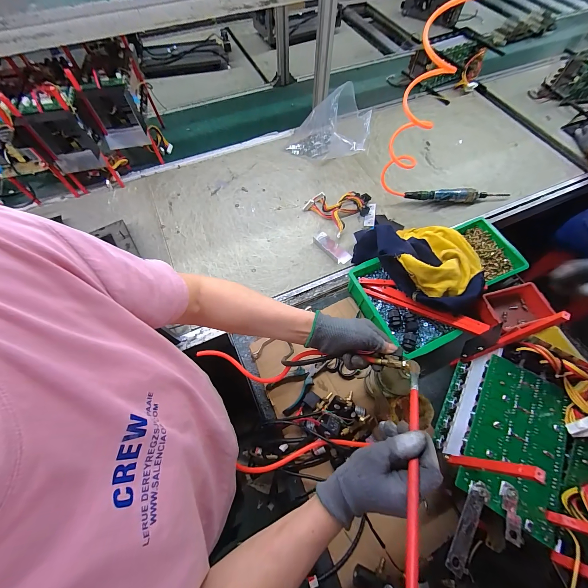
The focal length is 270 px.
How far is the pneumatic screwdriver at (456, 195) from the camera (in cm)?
85.6
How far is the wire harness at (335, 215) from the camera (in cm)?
83.2
